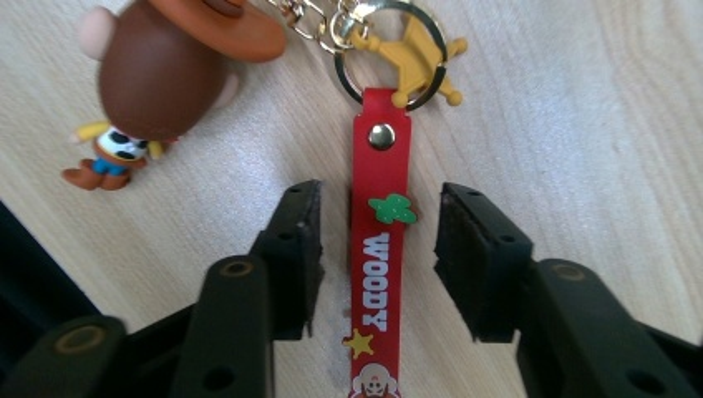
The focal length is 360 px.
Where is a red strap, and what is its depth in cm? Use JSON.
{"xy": [378, 181], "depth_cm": 10.1}
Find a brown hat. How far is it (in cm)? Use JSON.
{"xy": [242, 33], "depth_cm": 8.5}
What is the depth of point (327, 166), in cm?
11.5
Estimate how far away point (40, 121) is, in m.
0.11
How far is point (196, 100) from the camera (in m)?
0.09
